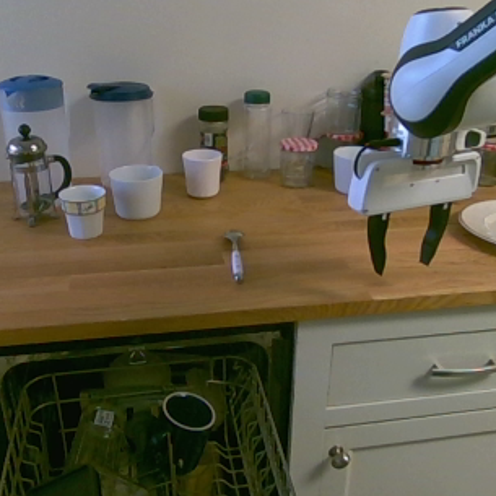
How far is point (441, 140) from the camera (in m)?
0.820
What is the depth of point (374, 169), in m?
0.828
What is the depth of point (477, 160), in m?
0.884
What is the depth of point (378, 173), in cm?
83.2
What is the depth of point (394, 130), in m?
0.841
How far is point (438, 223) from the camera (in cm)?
91.9
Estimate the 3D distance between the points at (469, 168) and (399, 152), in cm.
12.2
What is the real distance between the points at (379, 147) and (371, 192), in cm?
5.9
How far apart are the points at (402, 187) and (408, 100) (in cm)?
18.4
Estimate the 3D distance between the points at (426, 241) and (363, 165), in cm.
18.6
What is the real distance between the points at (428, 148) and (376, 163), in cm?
6.7
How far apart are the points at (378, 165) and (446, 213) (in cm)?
16.0
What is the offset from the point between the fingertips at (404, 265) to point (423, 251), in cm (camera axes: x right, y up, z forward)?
3.3, 2.1, 1.6
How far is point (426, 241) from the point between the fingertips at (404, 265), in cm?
5.0
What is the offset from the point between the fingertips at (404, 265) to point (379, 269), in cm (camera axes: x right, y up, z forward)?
-4.2, -0.4, -2.7
